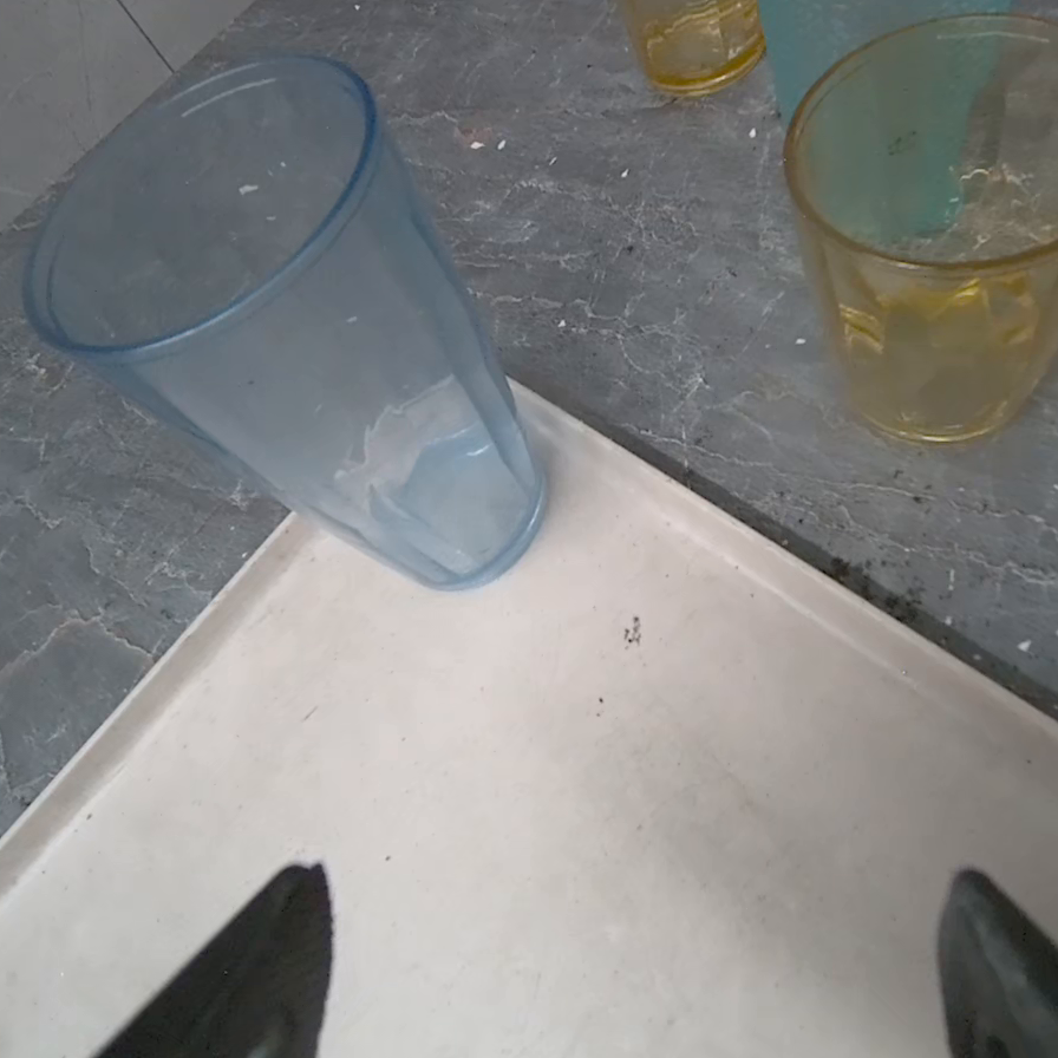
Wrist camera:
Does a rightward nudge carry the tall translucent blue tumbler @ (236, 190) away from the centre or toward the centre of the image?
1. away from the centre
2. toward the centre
2.
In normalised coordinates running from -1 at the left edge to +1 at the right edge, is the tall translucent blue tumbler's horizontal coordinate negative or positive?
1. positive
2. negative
2.
